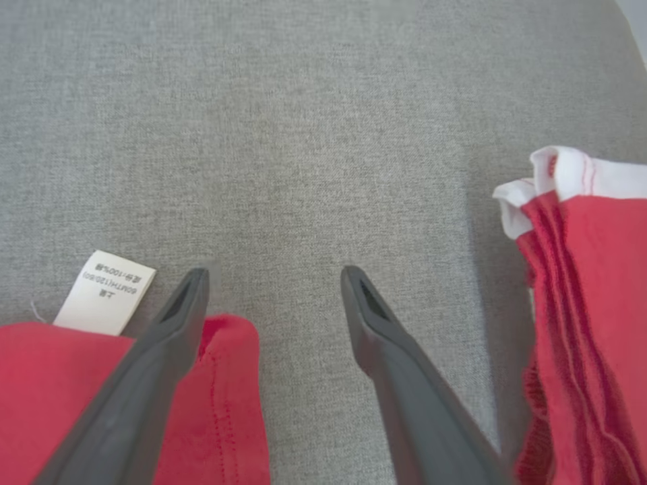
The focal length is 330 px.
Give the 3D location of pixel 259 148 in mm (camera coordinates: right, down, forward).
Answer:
(-29, -42, 150)

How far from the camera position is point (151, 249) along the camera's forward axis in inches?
5.08

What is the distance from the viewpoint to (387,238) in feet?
0.505

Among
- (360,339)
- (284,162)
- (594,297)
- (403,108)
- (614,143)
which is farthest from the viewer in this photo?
(614,143)

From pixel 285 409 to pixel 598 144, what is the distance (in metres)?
0.216

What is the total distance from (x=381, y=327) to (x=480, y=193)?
0.385 ft

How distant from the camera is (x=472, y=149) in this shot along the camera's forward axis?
17.6cm

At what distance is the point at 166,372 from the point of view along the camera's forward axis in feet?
0.232

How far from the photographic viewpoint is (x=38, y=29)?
0.470 ft

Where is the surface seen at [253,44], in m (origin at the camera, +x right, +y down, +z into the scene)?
(-0.034, -0.096, 0.163)

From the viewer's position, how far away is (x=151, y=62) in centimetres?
15.0

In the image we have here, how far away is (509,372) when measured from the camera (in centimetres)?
15.5

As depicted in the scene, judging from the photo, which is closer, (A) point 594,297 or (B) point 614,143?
(A) point 594,297

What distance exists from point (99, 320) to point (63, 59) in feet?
0.394

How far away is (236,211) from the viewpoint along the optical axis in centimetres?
14.0

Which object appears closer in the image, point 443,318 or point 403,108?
point 443,318

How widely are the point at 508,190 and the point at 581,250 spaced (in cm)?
3.6

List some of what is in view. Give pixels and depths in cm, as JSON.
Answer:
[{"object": "label", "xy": [104, 294], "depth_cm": 12.1}]
